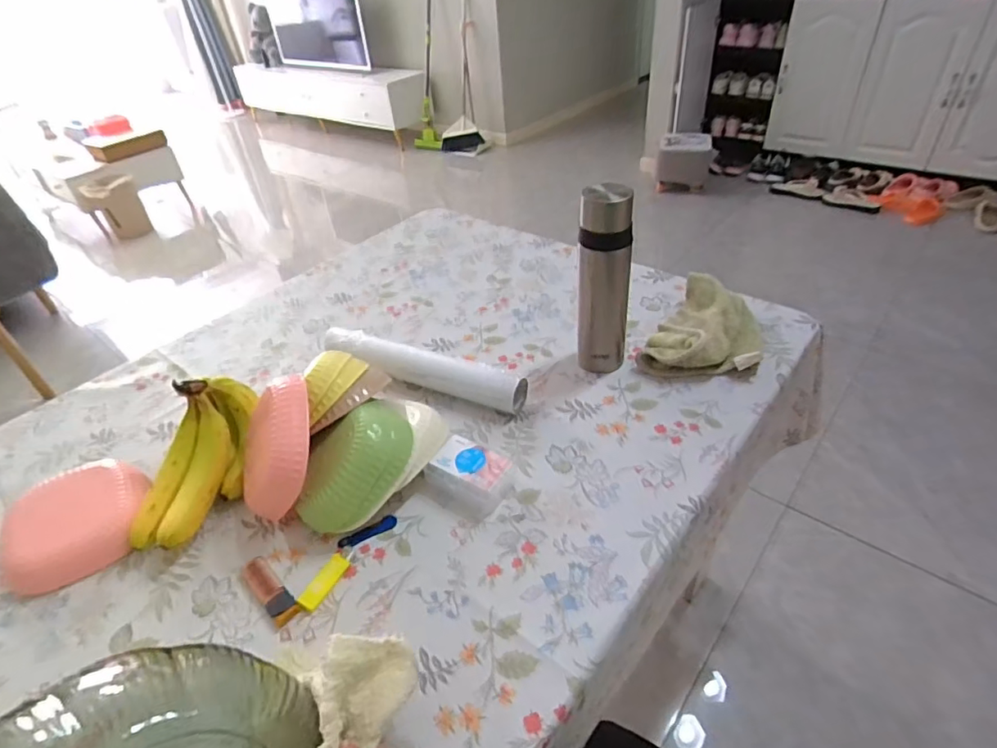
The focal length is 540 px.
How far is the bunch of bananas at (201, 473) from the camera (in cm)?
58.3
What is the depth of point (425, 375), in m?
0.70
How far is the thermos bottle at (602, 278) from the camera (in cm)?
67.3
